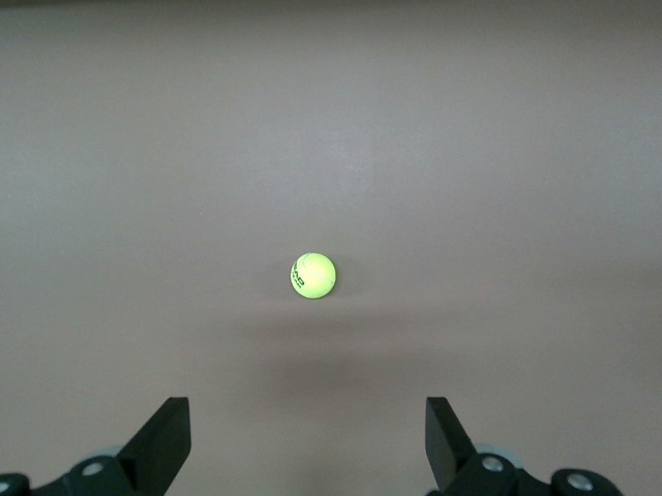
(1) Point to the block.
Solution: can't see any block
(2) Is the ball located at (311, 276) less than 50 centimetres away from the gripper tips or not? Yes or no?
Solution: yes
